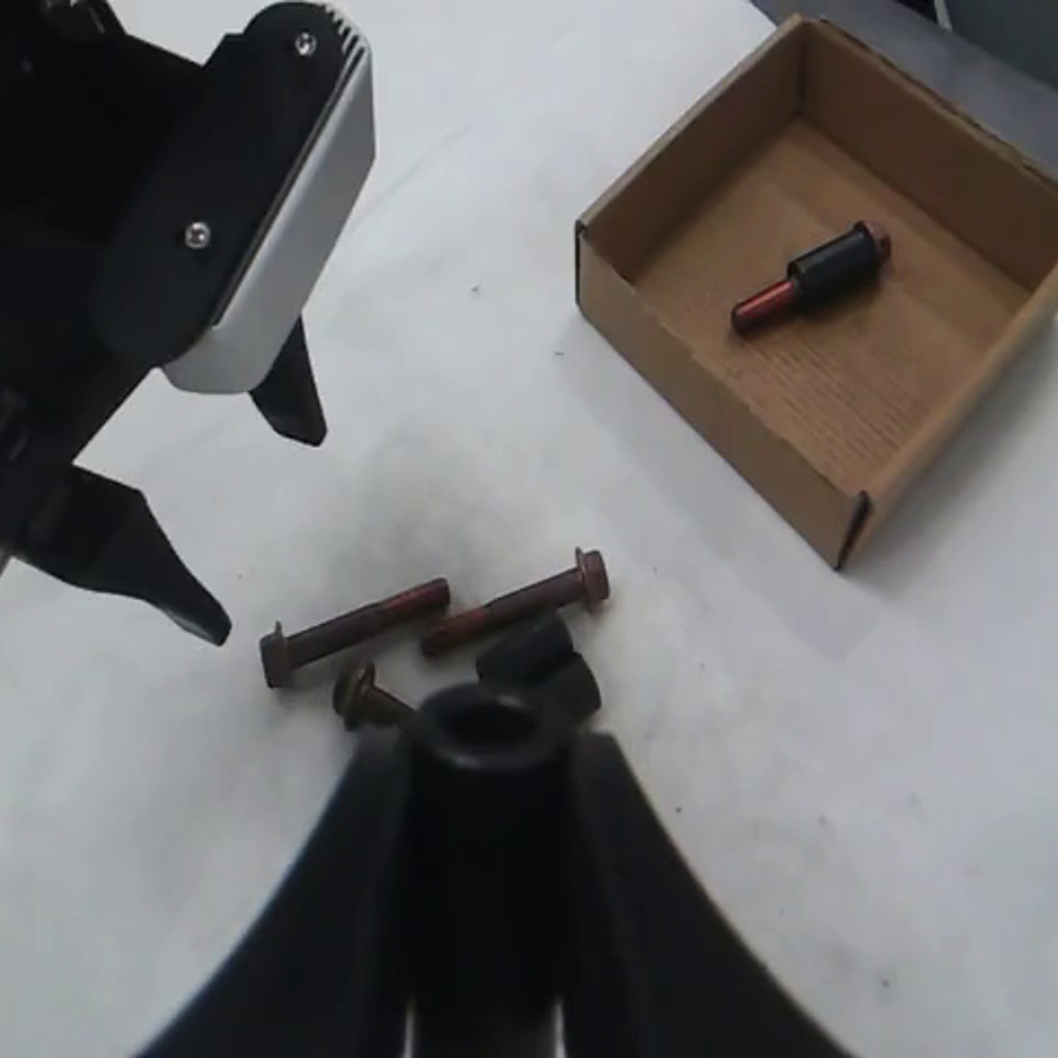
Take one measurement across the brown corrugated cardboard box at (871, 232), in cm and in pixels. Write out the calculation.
Actual size: about 13.9 cm
Opposite edges: (684, 420), (979, 125)
Apparent size = sqrt((979 - 684)^2 + (420 - 125)^2) = 417 px
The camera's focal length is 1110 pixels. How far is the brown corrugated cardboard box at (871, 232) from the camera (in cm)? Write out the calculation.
Depth = focal length * actual size / apparent size = 1110 * 13.9 / 417 = 37.0 cm
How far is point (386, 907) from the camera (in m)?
0.09
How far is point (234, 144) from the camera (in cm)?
19.7
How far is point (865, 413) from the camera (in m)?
0.39
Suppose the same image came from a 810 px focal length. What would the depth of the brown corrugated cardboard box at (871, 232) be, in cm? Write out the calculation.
Depth = focal length * actual size / apparent size = 810 * 13.9 / 417 = 27.0 cm
